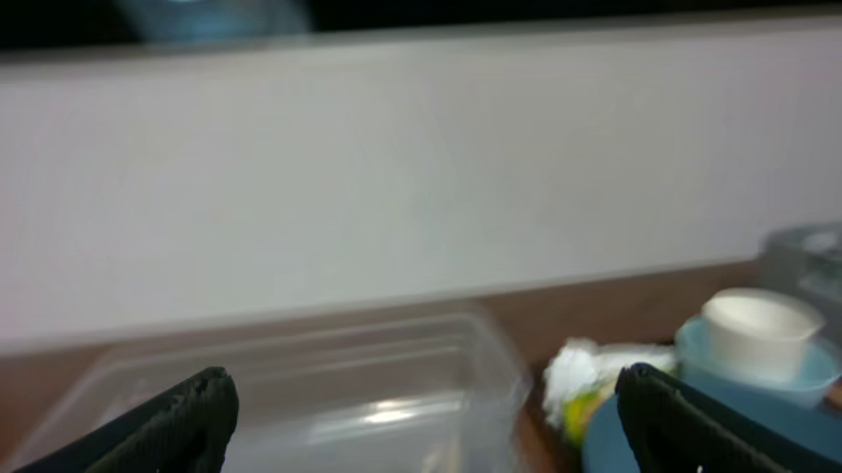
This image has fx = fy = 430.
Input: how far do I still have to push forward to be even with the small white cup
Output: 242 millimeters.
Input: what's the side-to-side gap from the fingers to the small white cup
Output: Right by 307 millimeters.
